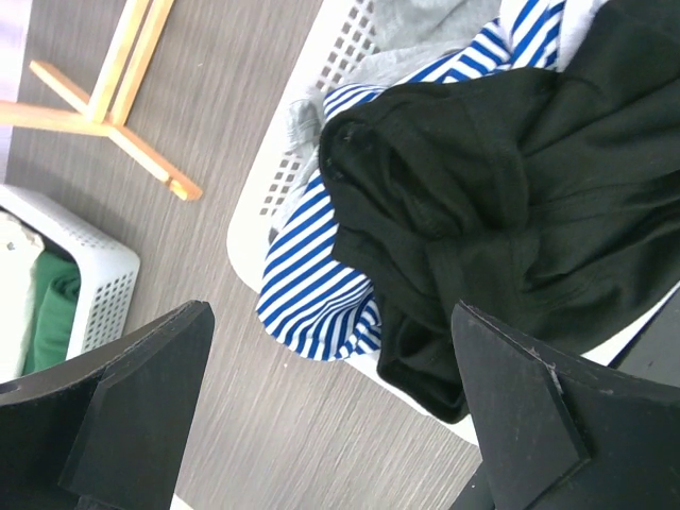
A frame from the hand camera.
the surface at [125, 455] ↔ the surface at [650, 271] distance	25.6 cm
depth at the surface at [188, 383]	12.3 cm
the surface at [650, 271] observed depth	22.4 cm
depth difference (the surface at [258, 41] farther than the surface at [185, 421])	28.4 cm
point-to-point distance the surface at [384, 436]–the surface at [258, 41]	41.5 cm
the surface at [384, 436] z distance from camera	42.8 cm
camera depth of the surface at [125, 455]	8.7 cm
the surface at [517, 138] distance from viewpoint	19.6 cm
